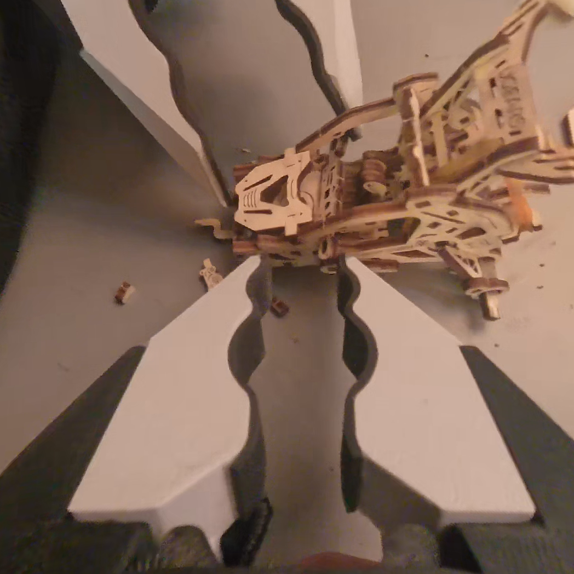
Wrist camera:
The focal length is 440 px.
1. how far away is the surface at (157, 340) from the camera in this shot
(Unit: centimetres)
9.5 cm.
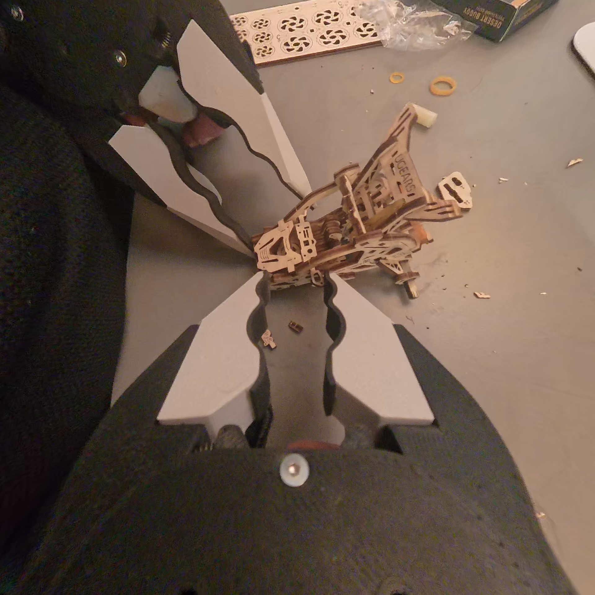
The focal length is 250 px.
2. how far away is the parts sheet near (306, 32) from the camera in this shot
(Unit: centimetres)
25.5 cm.
